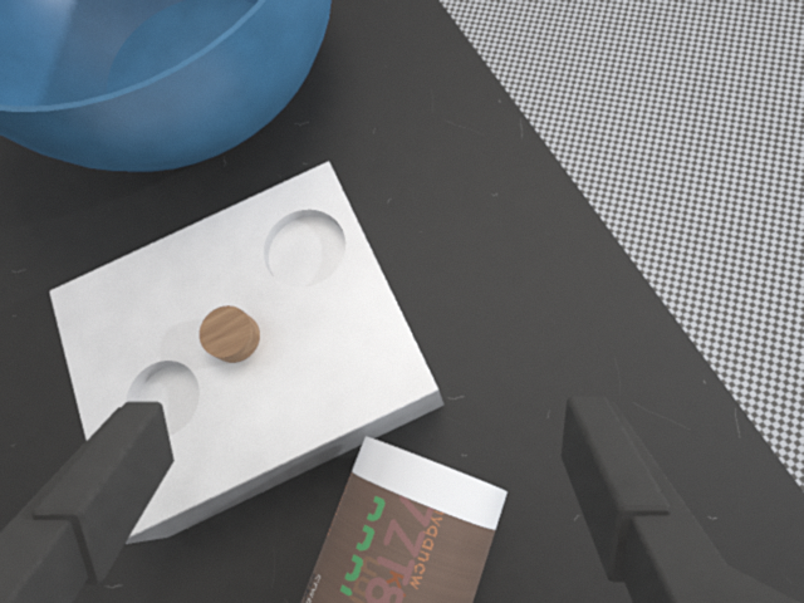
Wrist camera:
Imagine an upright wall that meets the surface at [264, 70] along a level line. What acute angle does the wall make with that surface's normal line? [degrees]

84

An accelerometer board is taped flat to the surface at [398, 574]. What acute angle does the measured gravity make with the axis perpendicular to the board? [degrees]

6

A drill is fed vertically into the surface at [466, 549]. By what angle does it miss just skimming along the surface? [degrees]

43

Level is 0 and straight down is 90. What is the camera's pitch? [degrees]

71

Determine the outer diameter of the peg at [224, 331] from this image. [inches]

1

